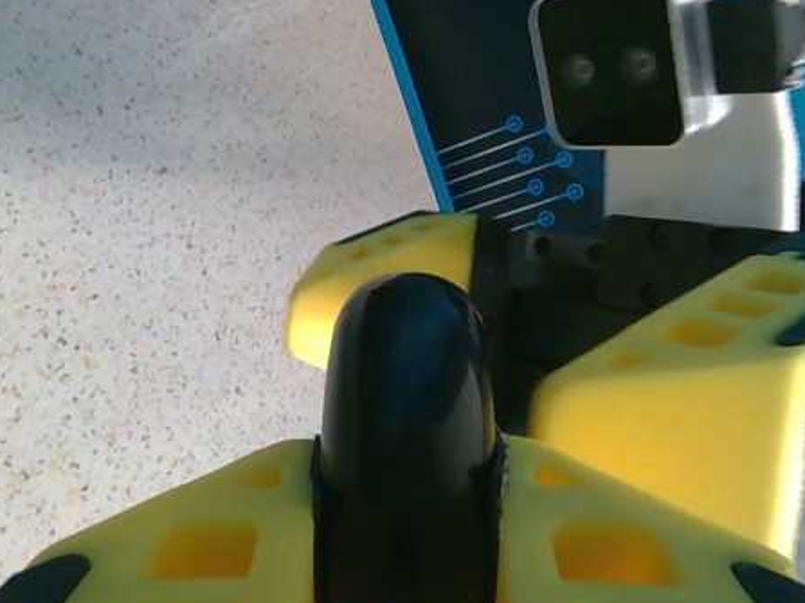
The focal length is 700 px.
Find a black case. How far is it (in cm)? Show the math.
Location: (407, 425)
Edge pixels: (314, 465), (497, 465)
Apparent size = 497 - 314 = 183 px
Real size ~ 2.1 cm
Depth = focal length * real size / apparent size = 700 * 2.1 / 183 = 8.0 cm
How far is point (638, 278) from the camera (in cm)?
17.8
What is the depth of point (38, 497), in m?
0.270
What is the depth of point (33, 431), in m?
0.277
